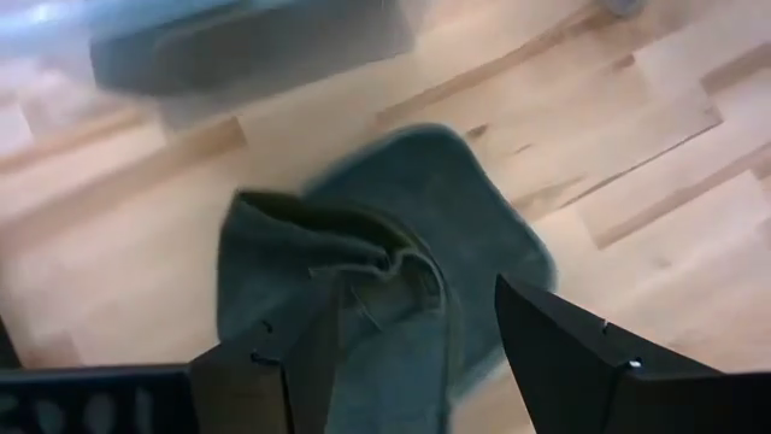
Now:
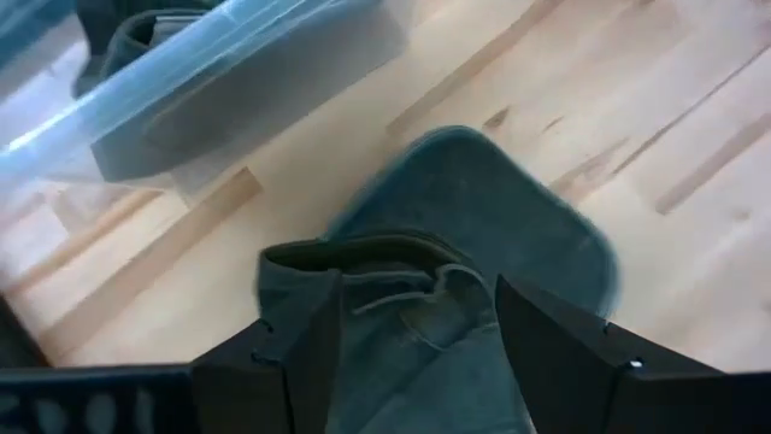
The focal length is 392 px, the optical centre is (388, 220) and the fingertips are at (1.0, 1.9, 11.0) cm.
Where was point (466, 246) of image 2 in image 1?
[426, 236]
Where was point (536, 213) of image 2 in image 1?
[493, 222]
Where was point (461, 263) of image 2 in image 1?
[419, 250]
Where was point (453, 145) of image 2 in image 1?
[435, 141]
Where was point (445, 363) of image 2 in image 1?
[382, 341]
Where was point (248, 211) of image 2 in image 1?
[227, 160]
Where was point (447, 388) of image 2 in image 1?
[380, 364]
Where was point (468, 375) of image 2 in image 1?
[403, 357]
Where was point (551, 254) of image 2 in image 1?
[500, 260]
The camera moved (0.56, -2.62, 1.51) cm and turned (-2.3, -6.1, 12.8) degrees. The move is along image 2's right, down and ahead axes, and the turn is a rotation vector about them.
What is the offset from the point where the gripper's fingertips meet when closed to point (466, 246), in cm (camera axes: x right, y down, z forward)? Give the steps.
In image 1: (426, 236)
Lens distortion: small
Without the rotation = (426, 236) rotated by (2.3, 6.1, -12.8) degrees = (469, 207)
Parallax in y = 207 − 246 = -39 px
Pixels from centre = 207 − 220 = -13 px
Depth = (focal length × move down − pixels from centre × move ahead) / parallax = (392 × (-2.62) − (-13) × 1.51) / (-39) = (-1027.04 − (-19.63)) / (-39) = -1007.41 / (-39) = 25.8 cm
Right of the camera = (x − centre x) × depth / focal length = (466 − 388) × 25.8 / 392 = 5.1 cm
Down from the camera = (y − centre y) × depth / focal length = (246 − 220) × 25.8 / 392 = 1.7 cm
Offset = (right, down, depth) − fingertips = (5.1, 1.7, 25.8) − (1.0, 1.9, 11.0) = (4.1, -0.2, 14.8) cm
Would closing now pinch that exact spot? no
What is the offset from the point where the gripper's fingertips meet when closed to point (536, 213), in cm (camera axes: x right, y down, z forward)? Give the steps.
In image 1: (493, 222)
Lens distortion: small
Without the rotation = (493, 222) rotated by (2.3, 6.1, -12.8) degrees = (535, 177)
Parallax in y = 177 − 213 = -36 px
Pixels from centre = 177 − 220 = -43 px
Depth = (focal length × move down − pixels from centre × move ahead) / parallax = (392 × (-2.62) − (-43) × 1.51) / (-36) = (-1027.04 − (-64.93)) / (-36) = -962.11 / (-36) = 26.7 cm
Right of the camera = (x − centre x) × depth / focal length = (536 − 388) × 26.7 / 392 = 10.1 cm
Down from the camera = (y − centre y) × depth / focal length = (213 − 220) × 26.7 / 392 = -0.5 cm
Offset = (right, down, depth) − fingertips = (10.1, -0.5, 26.7) − (1.0, 1.9, 11.0) = (9.1, -2.4, 15.7) cm
Would closing now pinch that exact spot? no
